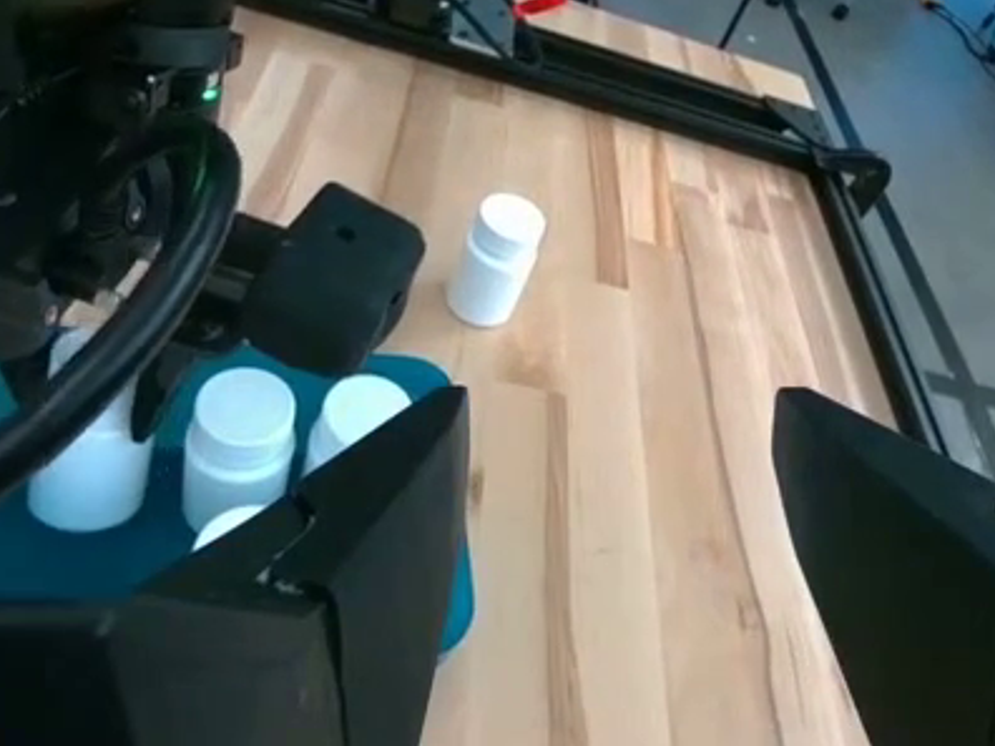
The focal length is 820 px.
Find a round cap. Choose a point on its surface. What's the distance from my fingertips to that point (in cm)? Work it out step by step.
Where the fingertips would meet: pixel (642, 431), depth ≈ 10.9 cm
Round cap: pixel (508, 224), depth ≈ 43.2 cm
Forward = object depth − fingertip depth = 43.2 − 10.9 = 32.3 cm
Right of the fingertips ≈ -3.9 cm
Down from the fingertips ≈ -5.4 cm
Straight-line distance = √(forward² + right² + down²) = √(32.3² + (-3.9)² + (-5.4)²) = 33.0 cm
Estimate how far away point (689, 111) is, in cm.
69.6
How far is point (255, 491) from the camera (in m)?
0.31
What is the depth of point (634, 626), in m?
0.38
